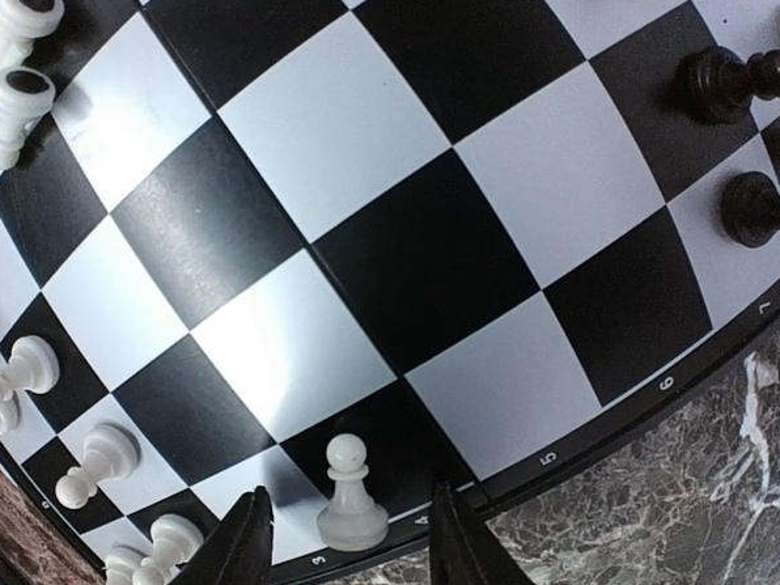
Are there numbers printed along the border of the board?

Yes

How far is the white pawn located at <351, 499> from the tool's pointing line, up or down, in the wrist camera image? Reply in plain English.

For the arm to point straight at the white pawn located at <351, 499>, its up/down shift in the gripper's own frame is 0.5 cm up.

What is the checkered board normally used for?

Playing chess

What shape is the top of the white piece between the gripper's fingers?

Round, like a ball

